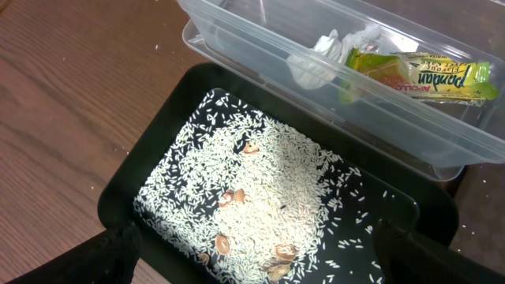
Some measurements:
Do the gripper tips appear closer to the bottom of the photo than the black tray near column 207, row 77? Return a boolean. True
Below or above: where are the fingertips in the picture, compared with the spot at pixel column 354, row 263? Above
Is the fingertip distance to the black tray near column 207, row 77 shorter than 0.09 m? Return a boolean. False
